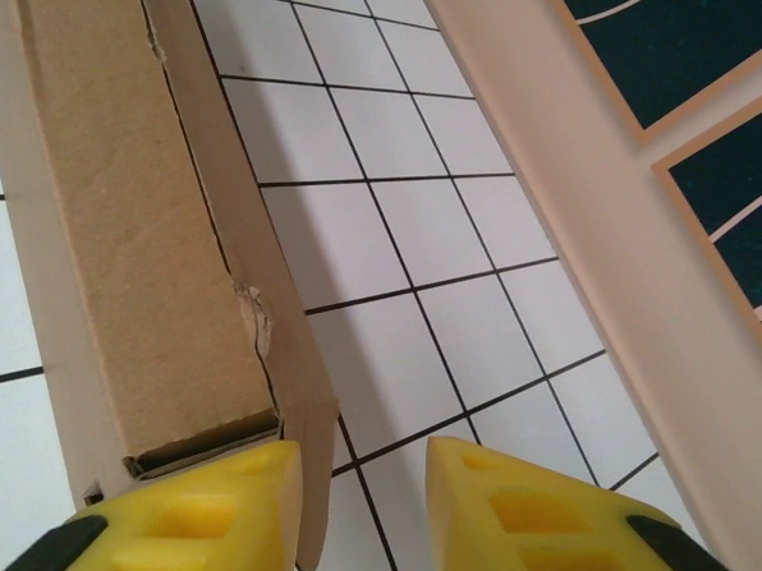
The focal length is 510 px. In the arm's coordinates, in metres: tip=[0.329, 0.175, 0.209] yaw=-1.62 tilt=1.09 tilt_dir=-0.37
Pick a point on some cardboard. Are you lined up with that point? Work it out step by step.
Cardboard: at (182, 357)
Going straight down, the gripper lands at: (149, 535)
Error right in the image ≈ -0.029 m (measured parallel to the ground, though from here the point appears right of the landing spot)
Error up in the image ≈ 0.028 m
Image right, in the arm's axes = (cos(yaw), sin(yaw)) = (cos(-1.62), sin(-1.62)) = (-0.049, -0.999)
Image up, in the arm's axes = (-sin(yaw), cos(yaw)) = (0.999, -0.049)
Move = error right × image right + error up × image up = -0.029 × (-0.049, -0.999) + 0.028 × (0.999, -0.049) = (0.029, 0.028) m
New position = tip + move = (0.329, 0.175) + (0.029, 0.028) = (0.358, 0.203) m
Distance to move = √(0.029² + 0.028²) = 0.040 m
Lined up (within 0.02 m)? 0.040 ≥ 0.02, so no
